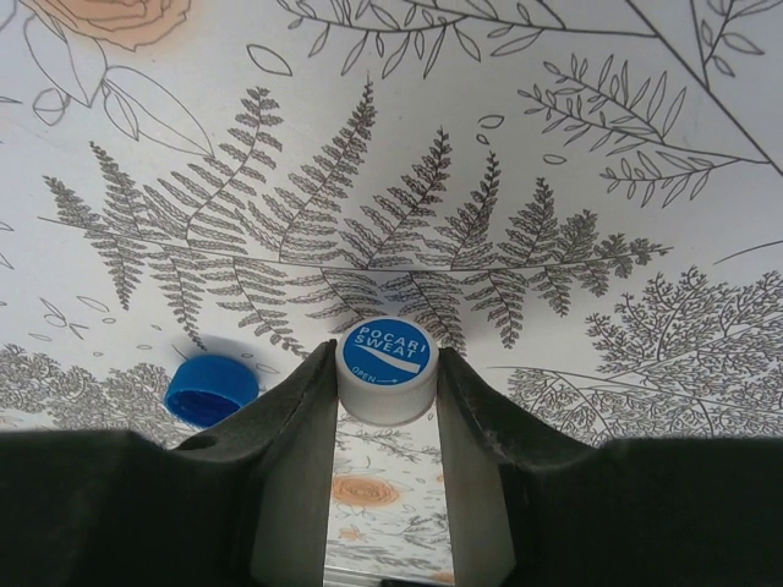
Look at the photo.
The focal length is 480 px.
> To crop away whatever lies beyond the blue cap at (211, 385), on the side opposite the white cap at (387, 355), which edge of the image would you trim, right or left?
left
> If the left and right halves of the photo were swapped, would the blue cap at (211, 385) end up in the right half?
yes
